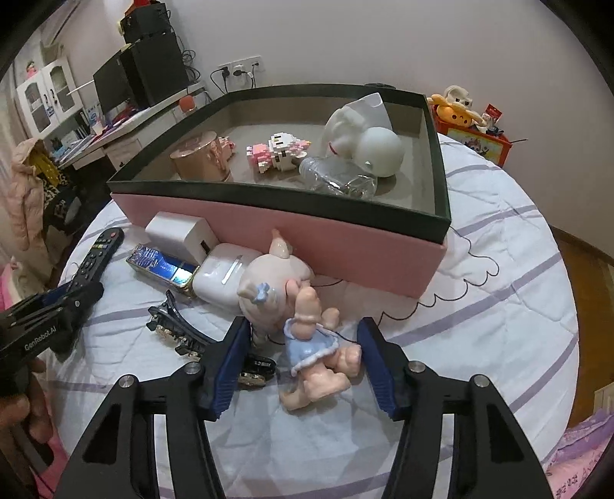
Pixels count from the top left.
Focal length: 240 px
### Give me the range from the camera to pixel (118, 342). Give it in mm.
~128mm.

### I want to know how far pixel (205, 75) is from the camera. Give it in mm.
~889mm.

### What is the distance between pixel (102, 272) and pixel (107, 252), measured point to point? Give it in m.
~0.020m.

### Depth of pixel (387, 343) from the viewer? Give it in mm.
~90mm.

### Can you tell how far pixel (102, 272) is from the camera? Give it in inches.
~6.8in.

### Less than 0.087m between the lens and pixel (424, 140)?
No.

